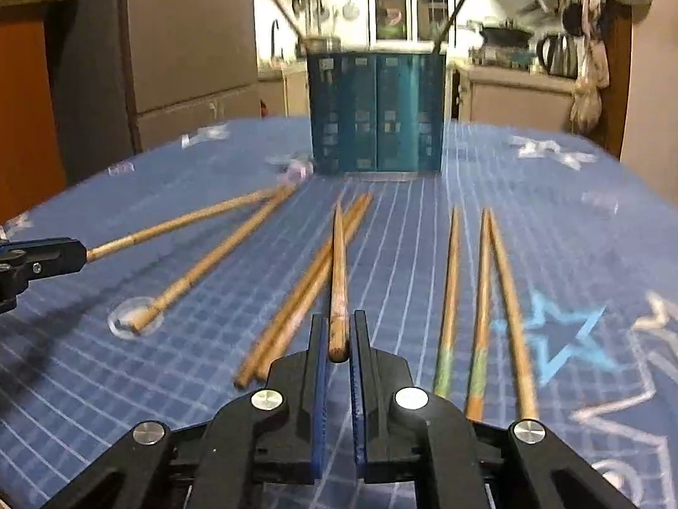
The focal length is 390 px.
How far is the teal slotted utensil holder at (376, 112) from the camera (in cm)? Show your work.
True size ≈ 14.5 cm
Edges: (309, 113), (444, 111)
Size in the image = √((444 − 309)² + (113 − 111)²) = 135 px
Depth = focal length × true size ÷ size in the image = 390 × 14.5 ÷ 135 = 41.9 cm
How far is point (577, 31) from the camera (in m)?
1.094
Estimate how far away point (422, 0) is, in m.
3.017
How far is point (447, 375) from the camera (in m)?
0.156
